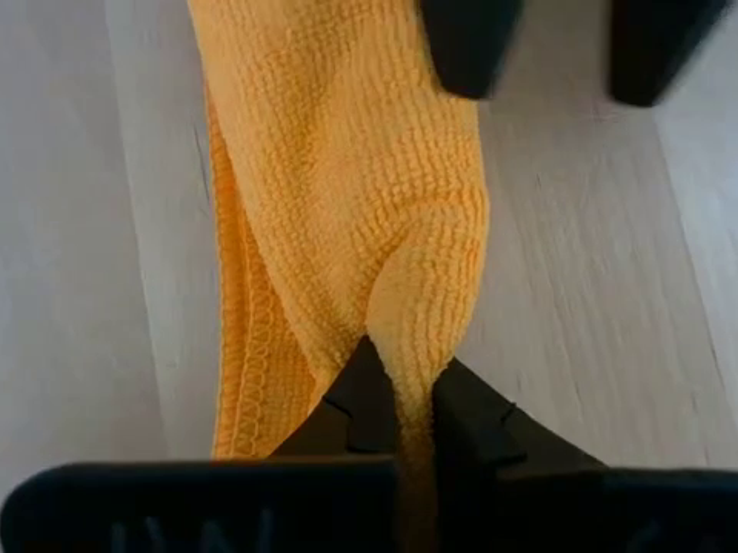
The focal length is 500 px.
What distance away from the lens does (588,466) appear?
56 millimetres

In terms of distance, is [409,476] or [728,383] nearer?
[409,476]

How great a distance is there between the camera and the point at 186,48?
0.12 m

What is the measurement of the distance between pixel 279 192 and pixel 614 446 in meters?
0.10

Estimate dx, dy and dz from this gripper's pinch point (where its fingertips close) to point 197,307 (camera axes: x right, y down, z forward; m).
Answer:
(-0.048, -0.013, 0.005)

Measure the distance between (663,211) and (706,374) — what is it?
4.3cm

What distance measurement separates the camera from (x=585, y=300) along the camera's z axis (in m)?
0.13

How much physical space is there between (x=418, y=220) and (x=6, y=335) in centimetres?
9.4

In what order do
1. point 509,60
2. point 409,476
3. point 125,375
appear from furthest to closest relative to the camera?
point 509,60 → point 125,375 → point 409,476

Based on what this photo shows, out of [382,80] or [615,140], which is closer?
[382,80]

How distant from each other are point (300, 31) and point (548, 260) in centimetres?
7.9

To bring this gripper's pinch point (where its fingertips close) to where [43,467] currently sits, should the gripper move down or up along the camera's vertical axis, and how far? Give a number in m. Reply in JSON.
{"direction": "down", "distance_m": 0.022}

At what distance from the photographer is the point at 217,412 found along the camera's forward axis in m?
0.11

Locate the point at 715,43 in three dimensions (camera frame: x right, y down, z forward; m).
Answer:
(0.098, -0.066, 0.141)

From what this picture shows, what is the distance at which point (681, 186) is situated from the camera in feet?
0.44

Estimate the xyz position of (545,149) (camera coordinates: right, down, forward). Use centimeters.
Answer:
(4.6, -3.3, 13.0)

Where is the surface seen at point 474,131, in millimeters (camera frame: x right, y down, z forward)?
(21, -29, 99)

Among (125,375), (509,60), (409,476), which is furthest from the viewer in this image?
(509,60)

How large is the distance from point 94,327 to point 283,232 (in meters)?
0.05

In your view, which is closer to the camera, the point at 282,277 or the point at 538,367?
the point at 282,277

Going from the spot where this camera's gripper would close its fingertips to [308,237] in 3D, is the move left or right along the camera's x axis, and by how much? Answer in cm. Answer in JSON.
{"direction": "left", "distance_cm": 2.0}

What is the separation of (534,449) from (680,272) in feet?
0.31

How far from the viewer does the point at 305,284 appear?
0.10 metres

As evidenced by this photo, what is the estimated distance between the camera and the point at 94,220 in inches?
4.49

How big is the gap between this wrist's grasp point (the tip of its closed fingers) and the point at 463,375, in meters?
0.03

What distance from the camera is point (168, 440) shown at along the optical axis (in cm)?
11.0

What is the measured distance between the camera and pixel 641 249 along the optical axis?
130mm
